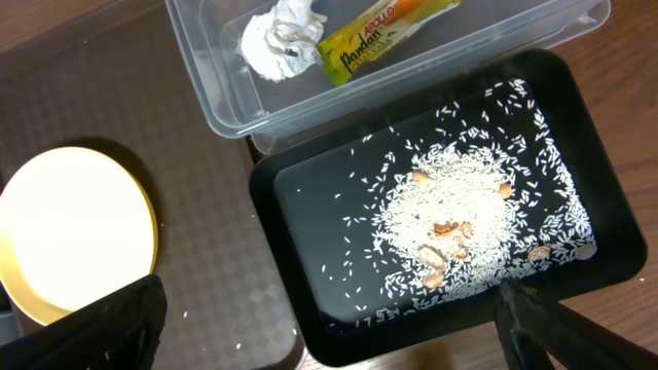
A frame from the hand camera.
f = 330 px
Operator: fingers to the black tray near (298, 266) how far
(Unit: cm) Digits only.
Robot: 22.6
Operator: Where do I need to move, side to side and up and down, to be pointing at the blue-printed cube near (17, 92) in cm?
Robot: Not in frame
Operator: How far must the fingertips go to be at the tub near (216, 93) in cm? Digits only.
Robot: 19.1
